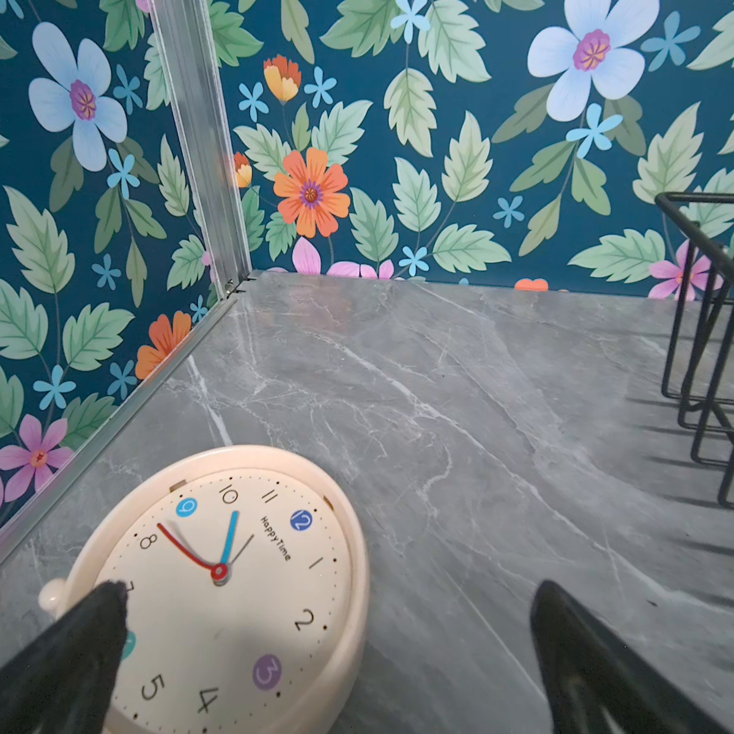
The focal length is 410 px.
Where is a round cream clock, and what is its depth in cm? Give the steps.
Position in the image: (233, 546)
Edge pixels: (43, 589), (368, 589)
Size in pixels = 368 - 43 = 325 px
Real size ≈ 13.2 cm
Distance from the camera = focal length · real size / size in pixels = 410 · 13.2 / 325 = 16.7 cm
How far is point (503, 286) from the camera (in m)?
0.444
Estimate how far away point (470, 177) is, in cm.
39.9
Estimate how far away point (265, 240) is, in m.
0.502
